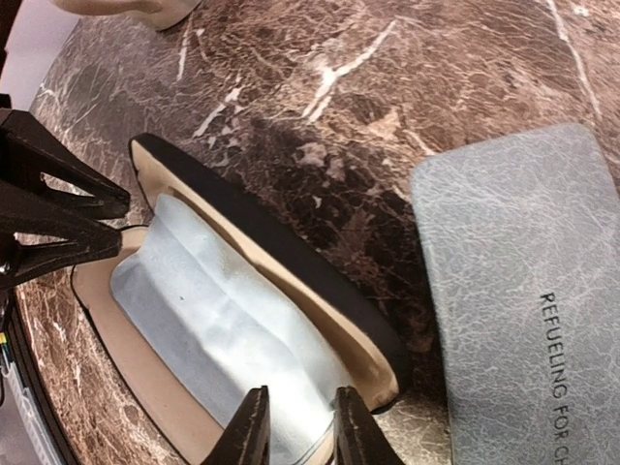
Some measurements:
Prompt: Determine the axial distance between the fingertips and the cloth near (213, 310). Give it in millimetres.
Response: around 52 millimeters

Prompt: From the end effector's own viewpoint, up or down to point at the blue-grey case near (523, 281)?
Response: up

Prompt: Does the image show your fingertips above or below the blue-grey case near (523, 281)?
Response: below

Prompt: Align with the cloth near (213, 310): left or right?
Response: left

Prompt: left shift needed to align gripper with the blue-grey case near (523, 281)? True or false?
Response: false

